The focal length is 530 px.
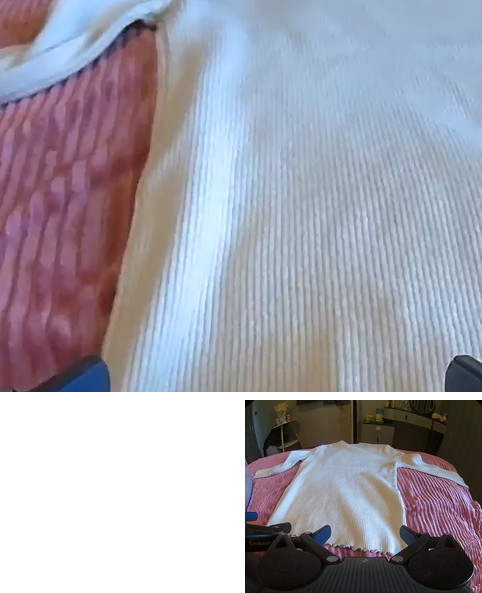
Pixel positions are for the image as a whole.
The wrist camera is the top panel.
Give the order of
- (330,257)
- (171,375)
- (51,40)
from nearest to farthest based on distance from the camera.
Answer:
(171,375), (330,257), (51,40)

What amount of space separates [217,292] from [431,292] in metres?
0.110

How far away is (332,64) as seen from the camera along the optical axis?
0.380 meters

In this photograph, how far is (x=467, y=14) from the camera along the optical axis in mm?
415

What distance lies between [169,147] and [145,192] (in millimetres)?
35

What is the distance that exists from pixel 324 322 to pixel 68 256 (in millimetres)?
159

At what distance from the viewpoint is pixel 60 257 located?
1.009 ft

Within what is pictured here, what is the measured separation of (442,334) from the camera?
0.234 metres

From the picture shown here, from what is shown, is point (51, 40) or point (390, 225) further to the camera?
point (51, 40)

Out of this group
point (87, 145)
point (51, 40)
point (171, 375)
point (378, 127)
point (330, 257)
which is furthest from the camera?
point (51, 40)

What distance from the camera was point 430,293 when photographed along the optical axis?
25.0 cm

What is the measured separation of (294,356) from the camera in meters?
0.241

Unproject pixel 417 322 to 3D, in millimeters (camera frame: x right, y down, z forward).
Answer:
(85, 61, 241)

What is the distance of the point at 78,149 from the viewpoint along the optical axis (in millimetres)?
371

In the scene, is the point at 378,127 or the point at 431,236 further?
the point at 378,127

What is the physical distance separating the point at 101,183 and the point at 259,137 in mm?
110

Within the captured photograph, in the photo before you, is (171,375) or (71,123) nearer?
(171,375)

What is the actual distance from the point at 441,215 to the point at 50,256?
0.765 feet

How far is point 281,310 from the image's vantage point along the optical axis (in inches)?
10.18

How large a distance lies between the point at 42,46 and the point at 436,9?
0.351 m

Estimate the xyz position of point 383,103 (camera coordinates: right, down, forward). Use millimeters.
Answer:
(95, -63, 345)

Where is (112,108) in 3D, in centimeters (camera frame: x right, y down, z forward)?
(-10.0, -6.8, 39.8)

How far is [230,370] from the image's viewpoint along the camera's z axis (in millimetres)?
241
